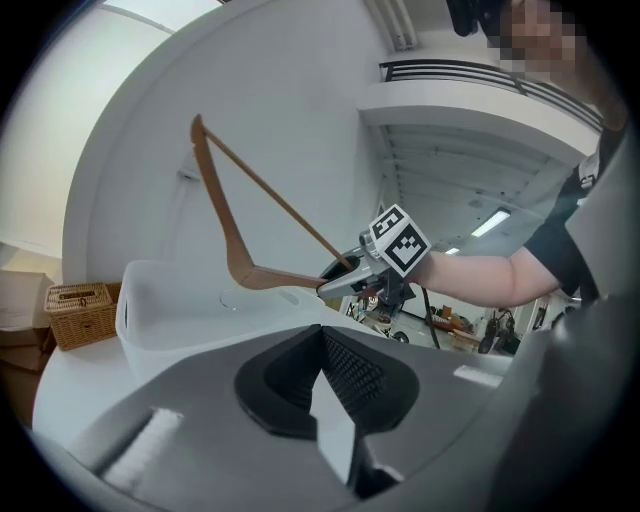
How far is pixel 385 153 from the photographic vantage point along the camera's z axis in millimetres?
1607

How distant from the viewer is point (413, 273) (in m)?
0.241

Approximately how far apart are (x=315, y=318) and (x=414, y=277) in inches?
8.62

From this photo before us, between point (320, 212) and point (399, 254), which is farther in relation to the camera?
point (320, 212)

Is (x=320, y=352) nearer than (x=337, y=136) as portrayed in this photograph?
Yes

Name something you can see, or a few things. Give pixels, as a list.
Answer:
- hanger [239,260]
- container [170,301]

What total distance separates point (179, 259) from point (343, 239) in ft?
4.230

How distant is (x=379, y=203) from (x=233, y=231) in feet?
7.502

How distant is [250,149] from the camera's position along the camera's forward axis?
0.529 metres

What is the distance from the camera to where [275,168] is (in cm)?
65.9

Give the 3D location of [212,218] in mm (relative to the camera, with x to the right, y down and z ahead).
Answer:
(-411, -139, 497)

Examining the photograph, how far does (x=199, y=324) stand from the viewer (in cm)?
41.4

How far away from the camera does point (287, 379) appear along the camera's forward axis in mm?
64

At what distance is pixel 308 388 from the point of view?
0.267ft

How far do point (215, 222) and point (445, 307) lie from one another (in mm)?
6446

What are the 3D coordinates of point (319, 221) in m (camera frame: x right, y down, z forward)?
(-0.004, -0.241, 1.075)

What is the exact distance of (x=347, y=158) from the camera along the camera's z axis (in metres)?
1.154

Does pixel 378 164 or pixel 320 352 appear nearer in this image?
pixel 320 352
